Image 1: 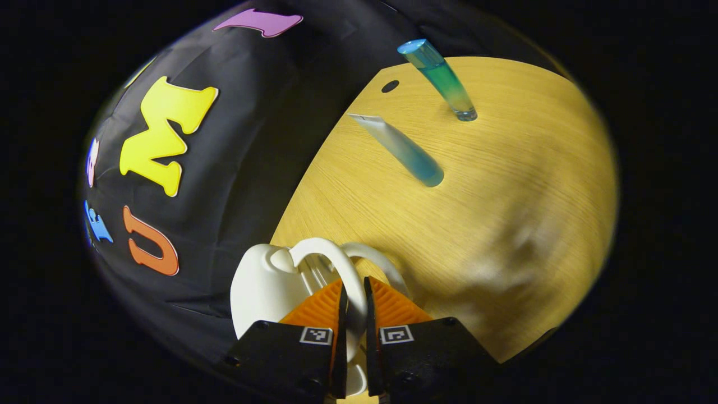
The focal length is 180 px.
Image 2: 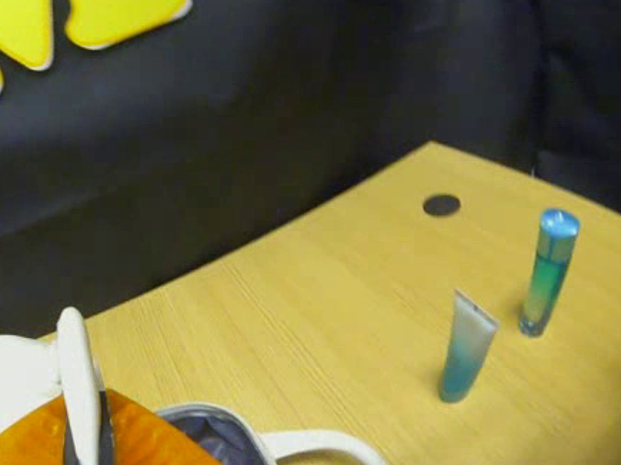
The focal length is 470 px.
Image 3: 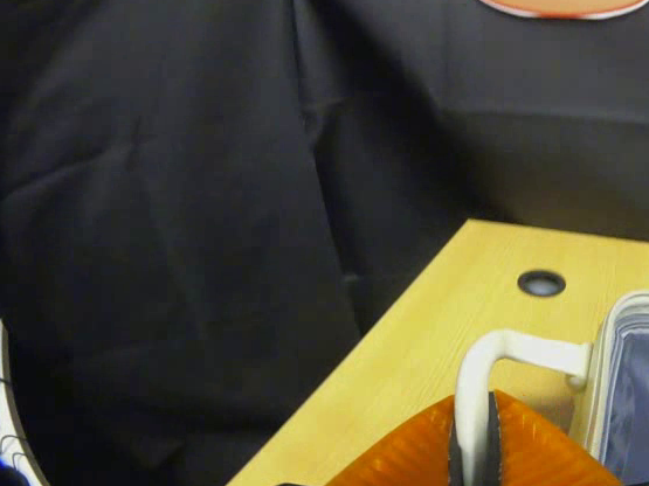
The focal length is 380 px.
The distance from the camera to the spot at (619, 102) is 0.29 metres.
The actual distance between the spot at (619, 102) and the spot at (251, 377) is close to 0.65 metres.
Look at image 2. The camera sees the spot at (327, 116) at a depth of 0.61 metres.
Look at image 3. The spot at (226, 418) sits 0.54 metres from the camera.
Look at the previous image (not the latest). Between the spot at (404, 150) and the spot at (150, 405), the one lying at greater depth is the spot at (404, 150).
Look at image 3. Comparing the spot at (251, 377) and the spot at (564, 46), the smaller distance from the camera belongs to the spot at (564, 46).
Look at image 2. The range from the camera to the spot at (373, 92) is 0.64 metres.
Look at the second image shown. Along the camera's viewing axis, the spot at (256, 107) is 0.54 metres out.
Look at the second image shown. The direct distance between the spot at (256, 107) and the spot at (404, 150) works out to 0.29 metres.
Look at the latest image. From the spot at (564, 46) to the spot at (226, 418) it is 0.76 metres.
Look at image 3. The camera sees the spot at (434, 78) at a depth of 0.42 metres.
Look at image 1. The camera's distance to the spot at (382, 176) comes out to 0.26 metres.
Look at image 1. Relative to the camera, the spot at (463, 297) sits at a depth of 0.12 metres.
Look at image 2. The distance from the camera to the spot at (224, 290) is 0.53 metres.
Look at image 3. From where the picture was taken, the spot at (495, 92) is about 0.38 metres away.
